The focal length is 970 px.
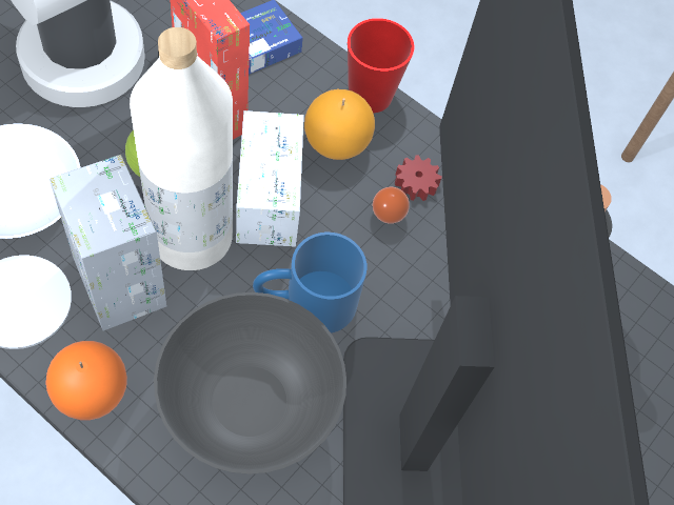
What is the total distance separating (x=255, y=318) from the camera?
3.152 feet

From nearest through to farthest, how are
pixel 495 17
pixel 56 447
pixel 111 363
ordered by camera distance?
pixel 495 17
pixel 111 363
pixel 56 447

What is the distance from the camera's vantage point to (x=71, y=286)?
99.6 centimetres

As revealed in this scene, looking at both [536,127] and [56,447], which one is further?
[56,447]

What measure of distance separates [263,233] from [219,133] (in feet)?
0.681

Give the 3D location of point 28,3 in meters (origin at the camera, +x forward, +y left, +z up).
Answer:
(0.957, 0.305, 0.247)

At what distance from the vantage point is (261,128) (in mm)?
1020

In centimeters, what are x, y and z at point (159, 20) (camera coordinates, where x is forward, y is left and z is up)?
(117.2, 21.5, 28.1)

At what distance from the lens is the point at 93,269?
2.832ft

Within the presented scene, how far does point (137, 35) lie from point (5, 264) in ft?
1.013

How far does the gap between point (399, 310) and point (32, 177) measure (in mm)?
422

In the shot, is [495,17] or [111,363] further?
[111,363]

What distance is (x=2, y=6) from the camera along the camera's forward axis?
45.67 inches

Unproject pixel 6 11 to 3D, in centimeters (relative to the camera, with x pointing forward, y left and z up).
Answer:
(115.7, 39.5, 28.9)

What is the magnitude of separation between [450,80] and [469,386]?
60.19 inches

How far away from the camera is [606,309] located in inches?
19.20

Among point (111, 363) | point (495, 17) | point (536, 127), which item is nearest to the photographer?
point (536, 127)

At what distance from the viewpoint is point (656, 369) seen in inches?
39.97

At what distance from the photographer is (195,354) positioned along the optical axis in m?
0.948

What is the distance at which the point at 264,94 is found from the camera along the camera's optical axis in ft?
3.724

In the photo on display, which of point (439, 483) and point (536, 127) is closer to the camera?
point (536, 127)

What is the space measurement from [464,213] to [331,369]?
21.6 centimetres

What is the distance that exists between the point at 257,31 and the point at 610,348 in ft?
2.518
